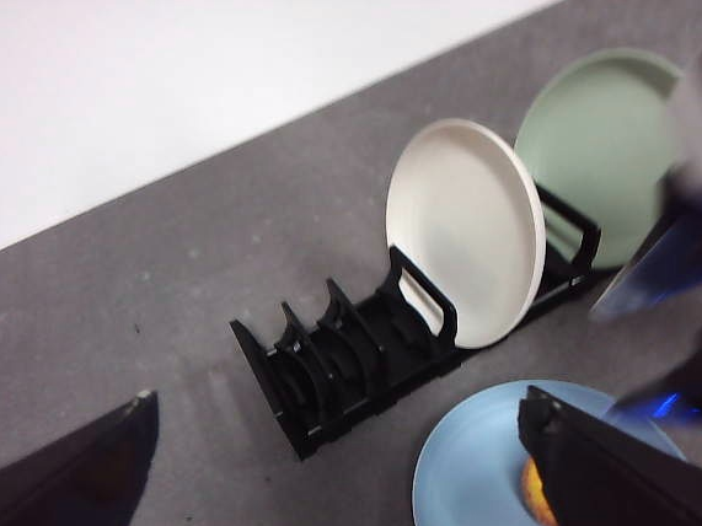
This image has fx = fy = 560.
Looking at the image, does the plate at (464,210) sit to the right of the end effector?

Yes.

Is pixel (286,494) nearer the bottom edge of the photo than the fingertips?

Yes.

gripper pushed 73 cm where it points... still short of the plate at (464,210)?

No.

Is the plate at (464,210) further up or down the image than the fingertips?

Up.

